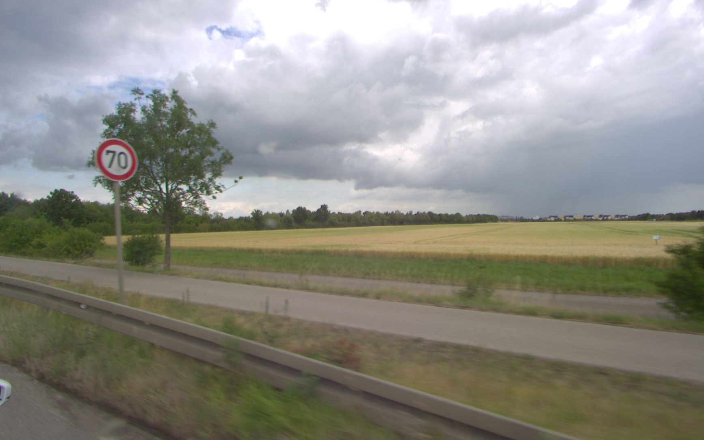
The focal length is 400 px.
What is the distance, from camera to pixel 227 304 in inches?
334

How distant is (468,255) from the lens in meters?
21.4

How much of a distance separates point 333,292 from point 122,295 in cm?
488

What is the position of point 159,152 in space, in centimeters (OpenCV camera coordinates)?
(-620, -207, 1315)

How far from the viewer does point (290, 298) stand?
30.5 ft

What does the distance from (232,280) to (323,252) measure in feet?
48.4

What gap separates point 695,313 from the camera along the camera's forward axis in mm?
6940

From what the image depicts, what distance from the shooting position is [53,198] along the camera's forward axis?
245 feet

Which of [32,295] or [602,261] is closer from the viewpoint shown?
[32,295]

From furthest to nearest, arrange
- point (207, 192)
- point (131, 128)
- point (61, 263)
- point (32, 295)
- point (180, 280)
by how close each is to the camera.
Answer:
point (61, 263) → point (207, 192) → point (131, 128) → point (180, 280) → point (32, 295)

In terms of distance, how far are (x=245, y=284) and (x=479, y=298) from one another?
6418 mm

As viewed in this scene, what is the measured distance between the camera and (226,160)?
603 inches

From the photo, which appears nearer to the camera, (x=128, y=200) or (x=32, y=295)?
(x=32, y=295)

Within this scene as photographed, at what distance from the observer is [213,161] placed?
15.0 metres

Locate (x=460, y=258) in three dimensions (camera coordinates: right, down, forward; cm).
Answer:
(573, 197, 2078)

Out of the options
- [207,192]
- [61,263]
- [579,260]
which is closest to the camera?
[207,192]

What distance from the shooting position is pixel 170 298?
912cm

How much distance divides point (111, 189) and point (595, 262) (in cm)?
2051

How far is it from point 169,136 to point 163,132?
626 mm

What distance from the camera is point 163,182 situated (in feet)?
44.8

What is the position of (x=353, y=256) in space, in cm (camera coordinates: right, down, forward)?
(11, 213, 2379)

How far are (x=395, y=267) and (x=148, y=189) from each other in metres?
11.0

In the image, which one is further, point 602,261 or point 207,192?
point 602,261
